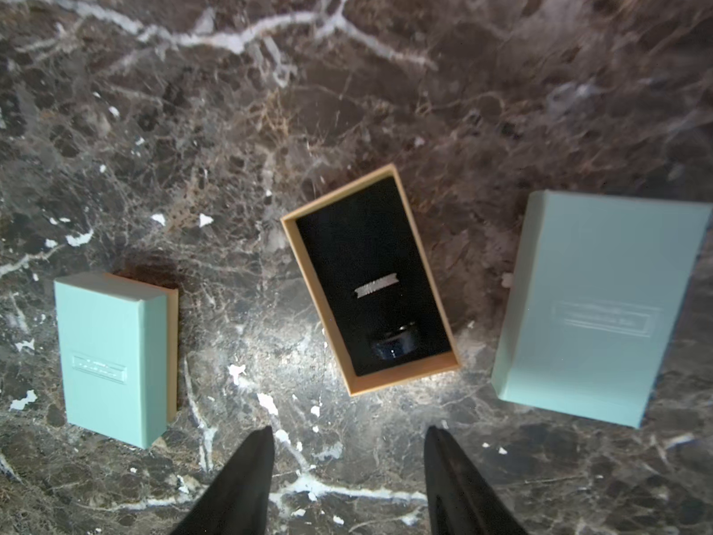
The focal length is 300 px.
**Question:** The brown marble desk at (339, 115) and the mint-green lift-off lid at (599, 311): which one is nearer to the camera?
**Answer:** the mint-green lift-off lid

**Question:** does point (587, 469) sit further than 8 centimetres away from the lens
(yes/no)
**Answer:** yes

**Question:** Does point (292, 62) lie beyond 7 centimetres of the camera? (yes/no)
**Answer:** yes

